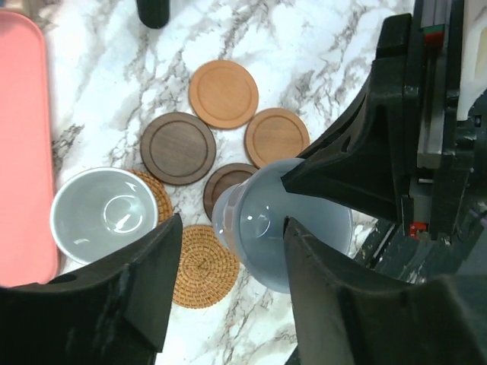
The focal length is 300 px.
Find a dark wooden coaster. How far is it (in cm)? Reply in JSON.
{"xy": [178, 146], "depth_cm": 36.0}
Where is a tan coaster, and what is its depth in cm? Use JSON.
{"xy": [224, 93], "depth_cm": 37.8}
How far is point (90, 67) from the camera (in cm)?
34.8
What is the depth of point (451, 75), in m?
0.10
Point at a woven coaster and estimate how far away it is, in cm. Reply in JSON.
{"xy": [208, 268], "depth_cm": 35.9}
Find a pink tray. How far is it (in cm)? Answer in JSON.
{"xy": [27, 247], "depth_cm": 31.8}
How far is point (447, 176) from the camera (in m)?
0.11
